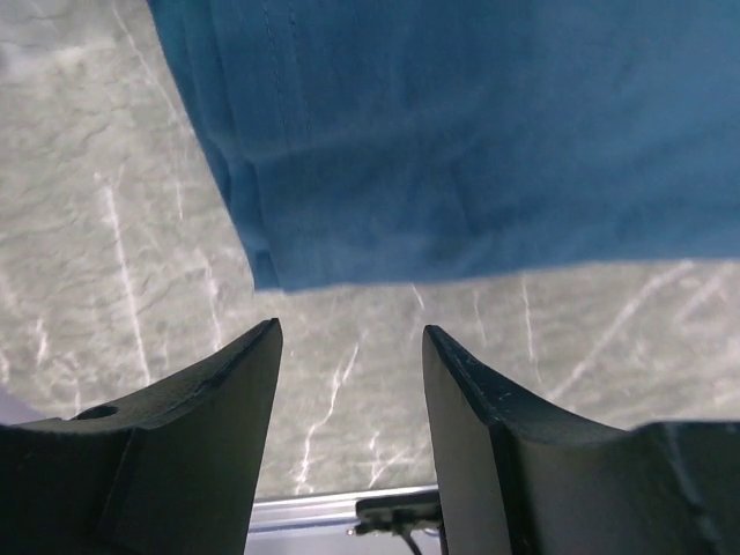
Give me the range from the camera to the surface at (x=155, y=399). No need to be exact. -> roughly 8 centimetres
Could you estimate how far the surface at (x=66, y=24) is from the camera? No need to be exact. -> roughly 12 centimetres
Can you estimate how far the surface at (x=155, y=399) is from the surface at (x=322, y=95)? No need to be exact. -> roughly 10 centimetres
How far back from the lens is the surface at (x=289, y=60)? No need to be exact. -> roughly 13 centimetres
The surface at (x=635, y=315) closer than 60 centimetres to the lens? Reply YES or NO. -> YES
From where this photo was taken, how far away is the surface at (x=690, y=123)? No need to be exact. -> roughly 15 centimetres
